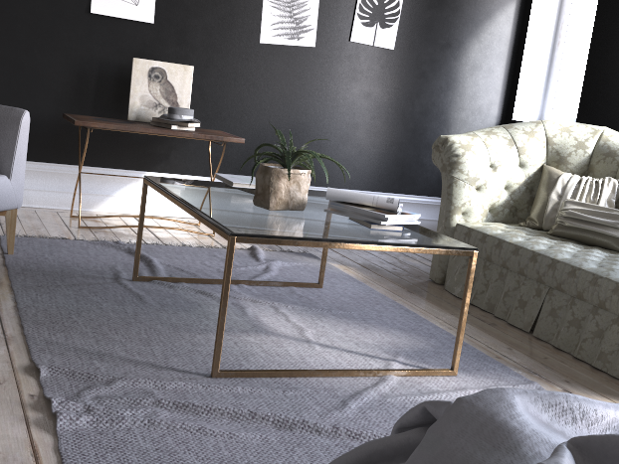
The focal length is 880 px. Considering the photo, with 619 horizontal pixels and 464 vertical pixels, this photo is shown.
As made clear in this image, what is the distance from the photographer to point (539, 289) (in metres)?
4.72

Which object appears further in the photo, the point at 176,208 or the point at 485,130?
the point at 176,208

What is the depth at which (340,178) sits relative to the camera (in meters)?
7.30

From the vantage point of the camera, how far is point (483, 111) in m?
7.71

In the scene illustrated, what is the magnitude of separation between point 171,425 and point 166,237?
3208 mm

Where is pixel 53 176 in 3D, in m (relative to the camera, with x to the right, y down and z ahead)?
(-1.85, -0.40, 6.37)

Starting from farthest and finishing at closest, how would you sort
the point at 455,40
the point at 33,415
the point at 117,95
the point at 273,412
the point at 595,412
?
1. the point at 455,40
2. the point at 117,95
3. the point at 273,412
4. the point at 33,415
5. the point at 595,412

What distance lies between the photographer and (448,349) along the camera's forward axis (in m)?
4.16

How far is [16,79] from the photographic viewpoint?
6.16 metres

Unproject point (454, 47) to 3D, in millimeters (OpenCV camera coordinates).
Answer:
(1229, -1571, 7461)

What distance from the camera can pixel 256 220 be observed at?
142 inches

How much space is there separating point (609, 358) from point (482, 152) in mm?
1850

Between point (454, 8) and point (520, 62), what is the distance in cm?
79

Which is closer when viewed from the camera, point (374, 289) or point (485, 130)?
point (374, 289)

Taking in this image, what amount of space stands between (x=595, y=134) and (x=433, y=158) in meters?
1.06

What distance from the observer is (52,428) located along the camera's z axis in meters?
2.71

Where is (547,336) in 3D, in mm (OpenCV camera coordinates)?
(1232, 540, 4564)

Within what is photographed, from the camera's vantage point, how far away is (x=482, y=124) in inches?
304

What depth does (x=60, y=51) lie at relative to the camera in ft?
20.4

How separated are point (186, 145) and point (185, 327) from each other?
9.95ft

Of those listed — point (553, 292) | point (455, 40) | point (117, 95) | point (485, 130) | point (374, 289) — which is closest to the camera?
point (553, 292)

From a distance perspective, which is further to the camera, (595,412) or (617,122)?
(617,122)

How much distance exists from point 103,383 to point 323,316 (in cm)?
155
